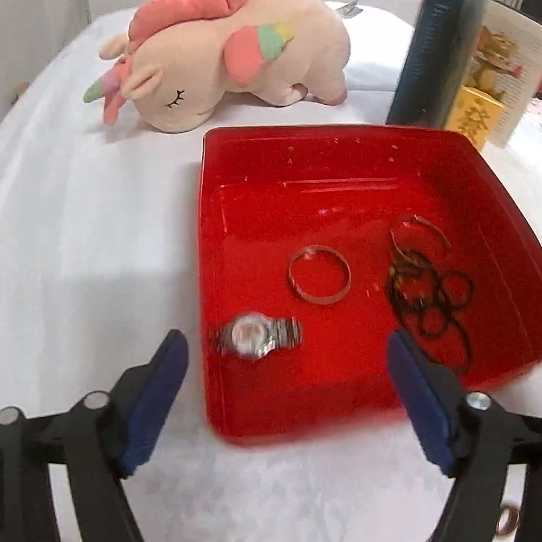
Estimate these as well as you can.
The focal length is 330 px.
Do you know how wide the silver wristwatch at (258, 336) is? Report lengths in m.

Looks like 0.030 m.

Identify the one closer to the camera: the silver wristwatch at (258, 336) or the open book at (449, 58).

That would be the silver wristwatch.

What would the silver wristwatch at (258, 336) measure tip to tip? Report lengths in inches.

It's about 2.1 in long.

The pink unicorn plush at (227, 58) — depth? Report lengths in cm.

It's about 27.7 cm away.

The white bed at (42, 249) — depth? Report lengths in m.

Roughly 0.250 m from the viewpoint.

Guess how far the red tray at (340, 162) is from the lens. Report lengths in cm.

I'd estimate 30.2 cm.

